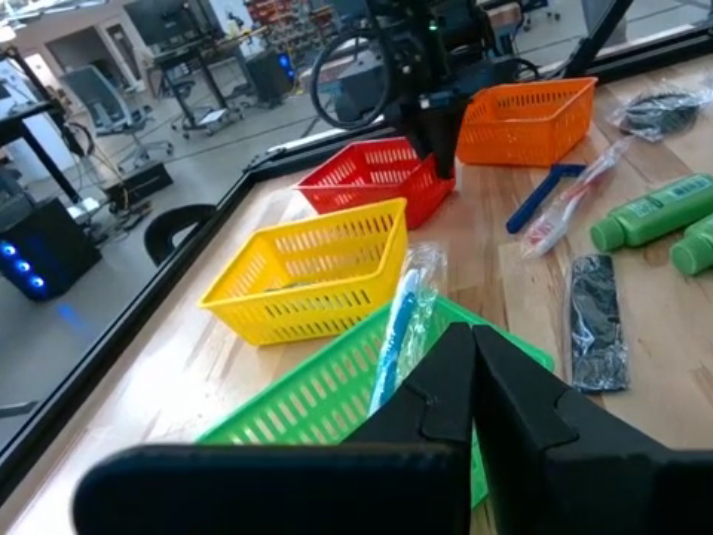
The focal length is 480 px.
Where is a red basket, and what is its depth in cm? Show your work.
Position in the image: (375, 171)
Edge pixels: (317, 168), (449, 190)
Size in pixels = sqrt((449 - 317)^2 + (190 - 168)^2) = 134 px
Physical size ≈ 14.4 cm
Distance = focal length * physical size / size in pixels = 480 * 14.4 / 134 = 51.6 cm
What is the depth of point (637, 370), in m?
0.263
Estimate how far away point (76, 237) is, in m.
2.900
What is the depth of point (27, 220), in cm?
262.5
